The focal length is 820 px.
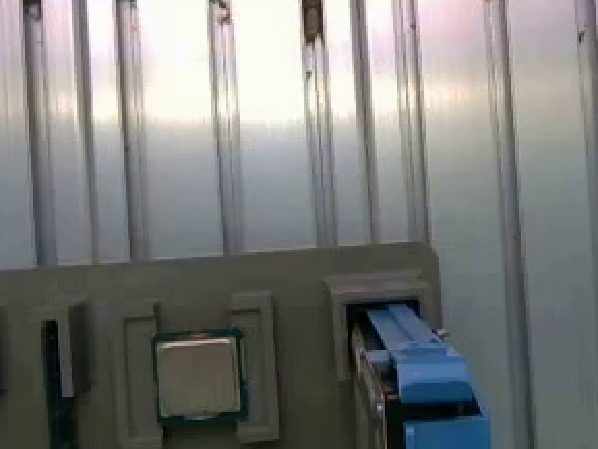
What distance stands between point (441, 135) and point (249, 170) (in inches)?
3.34

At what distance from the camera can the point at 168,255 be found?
1.170ft

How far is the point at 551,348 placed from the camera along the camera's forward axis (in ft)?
1.17

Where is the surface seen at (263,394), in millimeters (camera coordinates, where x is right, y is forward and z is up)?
(-14, 340, -69)

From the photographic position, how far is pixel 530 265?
1.166 ft

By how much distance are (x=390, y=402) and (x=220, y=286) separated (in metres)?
0.16

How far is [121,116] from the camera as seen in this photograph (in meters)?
0.35

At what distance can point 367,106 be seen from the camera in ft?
1.17

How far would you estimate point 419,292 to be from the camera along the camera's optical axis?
0.33 metres

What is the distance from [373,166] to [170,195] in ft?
0.29

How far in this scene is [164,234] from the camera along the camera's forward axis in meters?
0.36

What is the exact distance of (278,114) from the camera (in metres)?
0.35

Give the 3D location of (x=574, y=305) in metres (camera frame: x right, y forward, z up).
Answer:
(0.120, 0.356, -0.035)

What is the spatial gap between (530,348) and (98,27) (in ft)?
0.77

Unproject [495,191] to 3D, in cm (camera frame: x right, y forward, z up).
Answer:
(8.6, 35.5, 1.4)

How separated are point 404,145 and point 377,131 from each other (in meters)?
0.01

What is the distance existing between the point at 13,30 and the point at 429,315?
215 millimetres

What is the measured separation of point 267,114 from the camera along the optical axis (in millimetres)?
355
